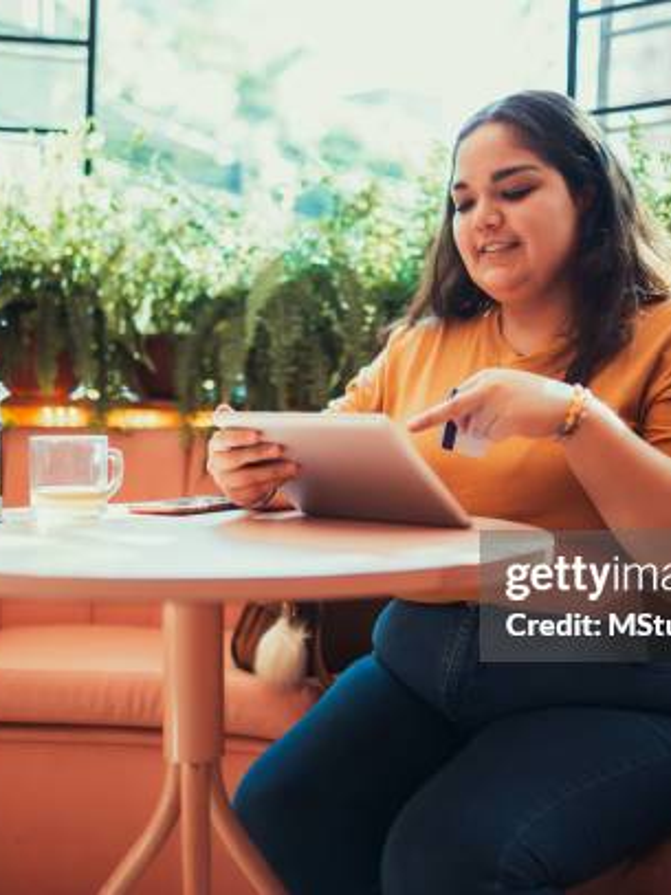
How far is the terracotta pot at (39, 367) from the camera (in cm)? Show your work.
Endpoints: (4, 374), (75, 375)
Physical span: about 18.7 cm
Apparent span = sqrt((75 - 4)^2 + (375 - 374)^2) = 71 px
Focal length: about 1090 px
Distance = focal length * physical span / apparent span = 1090 * 18.7 / 71 = 287.1 cm
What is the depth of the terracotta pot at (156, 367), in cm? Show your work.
Endpoints: (159, 333), (158, 400)
Physical span: about 18.2 cm
Apparent span = sqrt((159 - 158)^2 + (400 - 333)^2) = 67 px
Distance = focal length * physical span / apparent span = 1090 * 18.2 / 67 = 296.1 cm
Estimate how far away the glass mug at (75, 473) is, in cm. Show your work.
Endpoints: (27, 477), (124, 477)
Physical span: about 13.3 cm
Apparent span = 124 - 27 = 97 px
Distance = focal length * physical span / apparent span = 1090 * 13.3 / 97 = 149.5 cm
